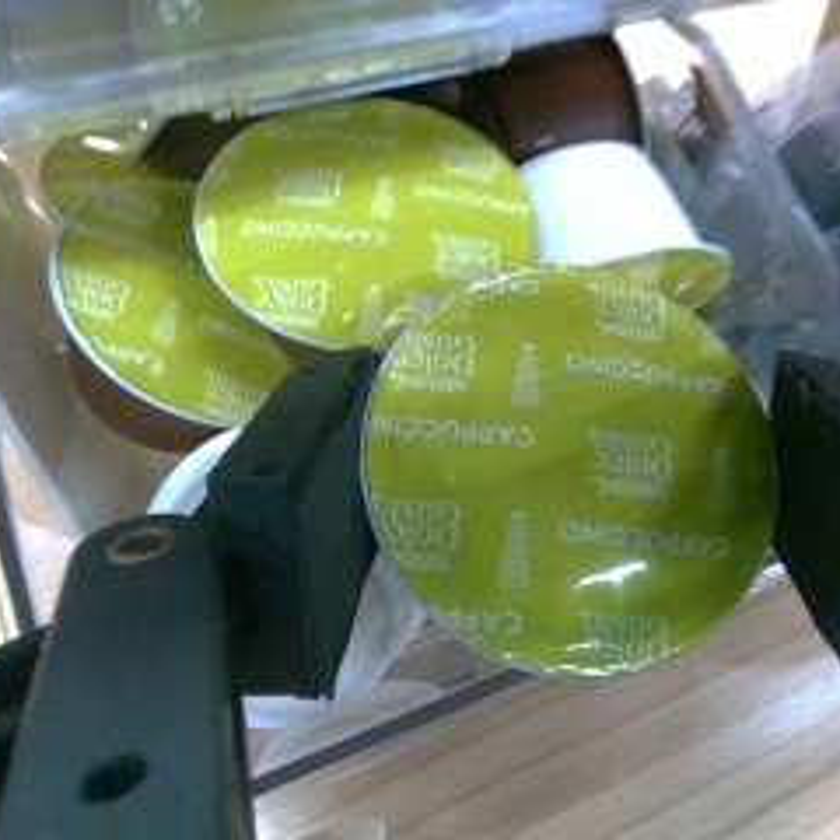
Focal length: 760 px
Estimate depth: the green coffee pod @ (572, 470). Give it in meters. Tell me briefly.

In this image, the depth of the green coffee pod @ (572, 470) is roughly 0.087 m.

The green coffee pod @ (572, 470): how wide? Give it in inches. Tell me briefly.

From the image, the width of the green coffee pod @ (572, 470) is estimated at 1.9 in.

